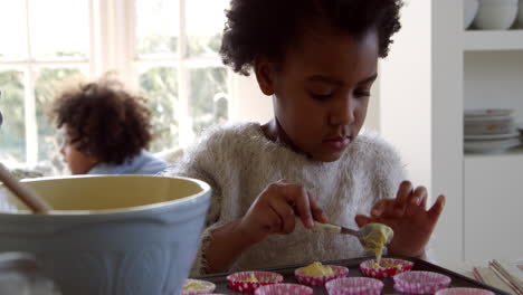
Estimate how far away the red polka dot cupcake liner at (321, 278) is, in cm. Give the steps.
Endpoints: (294, 278), (348, 272)
Actual size ≈ 7.2 cm
Apparent size = √((348 − 294)² + (278 − 272)²) = 54 px
Focal length ≈ 1090 px
Distance from the camera = focal length × actual size ÷ apparent size = 1090 × 7.2 ÷ 54 = 145.3 cm
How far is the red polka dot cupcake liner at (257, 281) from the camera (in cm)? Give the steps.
Endpoints: (227, 283), (283, 280)
Actual size ≈ 7.4 cm
Apparent size = √((283 − 227)² + (283 − 280)²) = 56 px
Distance from the camera = focal length × actual size ÷ apparent size = 1090 × 7.4 ÷ 56 = 144.0 cm
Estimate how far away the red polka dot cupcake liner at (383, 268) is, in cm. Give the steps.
Endpoints: (359, 268), (412, 268)
Actual size ≈ 7.2 cm
Apparent size = 412 − 359 = 53 px
Distance from the camera = focal length × actual size ÷ apparent size = 1090 × 7.2 ÷ 53 = 148.1 cm
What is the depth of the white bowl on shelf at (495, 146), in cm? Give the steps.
Endpoints: (463, 147), (519, 144)
Actual size ≈ 20.0 cm
Apparent size = √((519 − 463)² + (147 − 144)²) = 56 px
Distance from the camera = focal length × actual size ÷ apparent size = 1090 × 20.0 ÷ 56 = 389.3 cm
